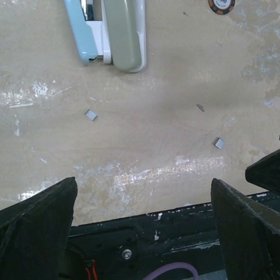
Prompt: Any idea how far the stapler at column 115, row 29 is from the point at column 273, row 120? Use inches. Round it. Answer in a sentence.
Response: The Euclidean distance from the stapler at column 115, row 29 to the point at column 273, row 120 measures 11 inches.

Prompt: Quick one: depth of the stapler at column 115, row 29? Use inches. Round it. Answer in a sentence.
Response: From the viewpoint of this photo, the stapler at column 115, row 29 is 11 inches away.

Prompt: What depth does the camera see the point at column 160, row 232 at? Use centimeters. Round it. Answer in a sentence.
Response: In camera coordinates, the point at column 160, row 232 has a depth of 36 centimeters.

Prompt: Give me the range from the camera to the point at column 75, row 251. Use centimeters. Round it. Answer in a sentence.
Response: The point at column 75, row 251 is at a depth of 32 centimeters.

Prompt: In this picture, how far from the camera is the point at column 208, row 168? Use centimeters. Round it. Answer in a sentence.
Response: In camera coordinates, the point at column 208, row 168 has a depth of 36 centimeters.

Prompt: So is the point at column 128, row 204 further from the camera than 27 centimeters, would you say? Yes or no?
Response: yes

